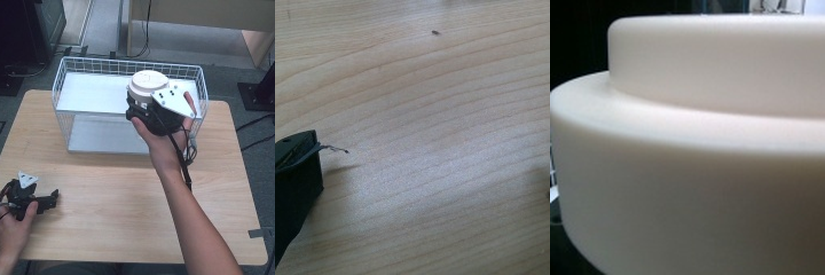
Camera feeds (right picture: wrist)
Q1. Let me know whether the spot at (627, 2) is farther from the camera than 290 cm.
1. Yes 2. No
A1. 2. No

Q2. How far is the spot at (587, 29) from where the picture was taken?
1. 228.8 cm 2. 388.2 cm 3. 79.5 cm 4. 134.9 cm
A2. 4. 134.9 cm

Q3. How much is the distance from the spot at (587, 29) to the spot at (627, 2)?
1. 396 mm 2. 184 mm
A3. 2. 184 mm

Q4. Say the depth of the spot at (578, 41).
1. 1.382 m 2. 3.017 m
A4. 1. 1.382 m

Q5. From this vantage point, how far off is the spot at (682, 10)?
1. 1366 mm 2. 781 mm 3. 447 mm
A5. 1. 1366 mm

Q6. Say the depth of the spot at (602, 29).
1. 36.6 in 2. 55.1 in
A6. 2. 55.1 in

